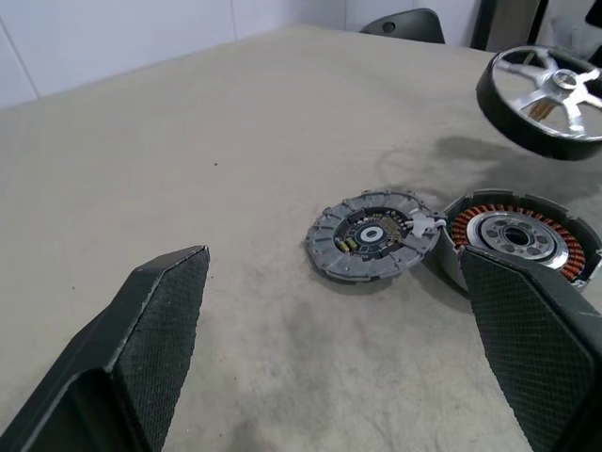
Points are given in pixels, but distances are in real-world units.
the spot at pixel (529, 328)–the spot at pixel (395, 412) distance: 12.5 cm
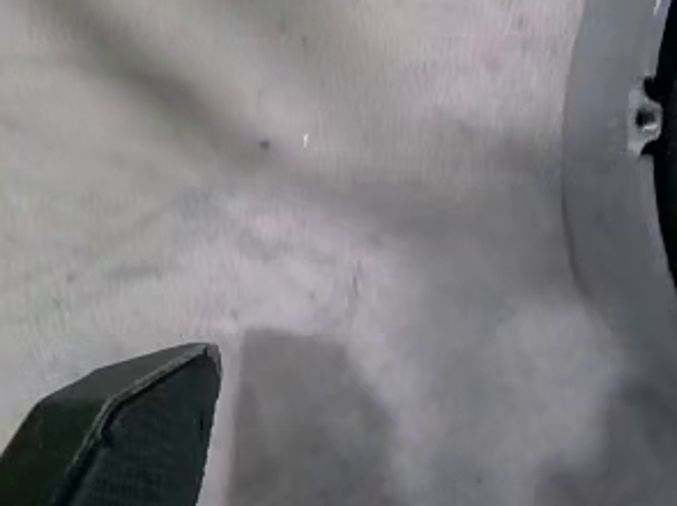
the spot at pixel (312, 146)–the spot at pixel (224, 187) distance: 1.4 cm
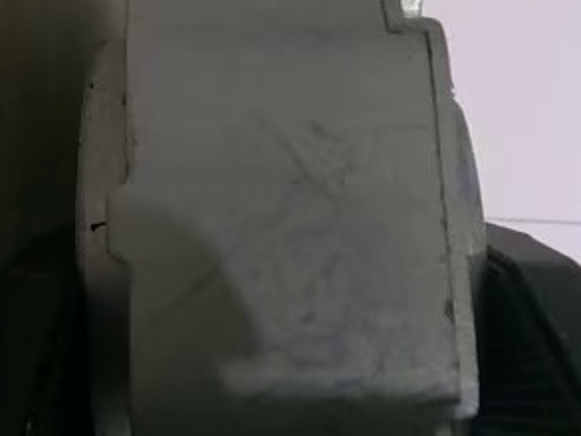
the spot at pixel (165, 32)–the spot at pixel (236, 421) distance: 4.0 cm
